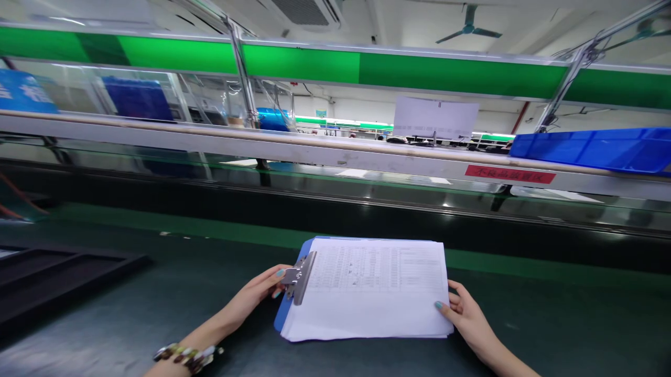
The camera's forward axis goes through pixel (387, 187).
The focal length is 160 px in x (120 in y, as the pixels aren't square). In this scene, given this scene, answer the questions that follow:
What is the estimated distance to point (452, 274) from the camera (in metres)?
0.477

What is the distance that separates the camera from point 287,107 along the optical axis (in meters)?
2.767

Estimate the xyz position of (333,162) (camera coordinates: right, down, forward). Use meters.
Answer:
(-0.115, -0.072, 0.350)

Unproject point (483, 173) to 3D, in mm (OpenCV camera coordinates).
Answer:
(199, -37, 338)

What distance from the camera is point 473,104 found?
946mm

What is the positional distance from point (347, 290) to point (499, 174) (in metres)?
0.445

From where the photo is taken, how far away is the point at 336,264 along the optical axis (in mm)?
361

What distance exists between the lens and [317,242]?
0.388 m

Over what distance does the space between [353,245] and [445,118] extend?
0.966 meters

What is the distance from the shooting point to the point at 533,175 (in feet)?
1.099

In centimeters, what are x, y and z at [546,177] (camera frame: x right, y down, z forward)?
(32.4, -2.6, 33.4)

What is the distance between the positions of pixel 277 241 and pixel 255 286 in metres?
0.312

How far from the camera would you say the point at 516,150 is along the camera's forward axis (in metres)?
0.584

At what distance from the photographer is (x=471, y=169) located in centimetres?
33.5

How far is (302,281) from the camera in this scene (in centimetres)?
33.5

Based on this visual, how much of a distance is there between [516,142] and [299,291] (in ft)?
2.764
